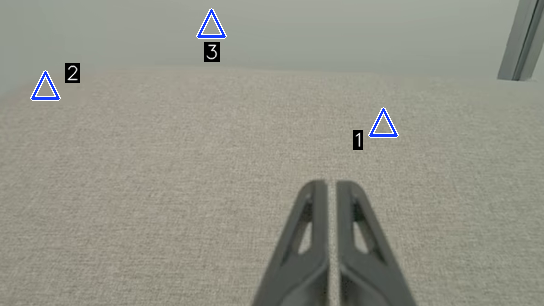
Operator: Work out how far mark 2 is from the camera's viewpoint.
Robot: approximately 50.7 centimeters
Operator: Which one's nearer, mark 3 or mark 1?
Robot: mark 1
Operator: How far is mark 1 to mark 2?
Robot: approximately 35.5 centimeters
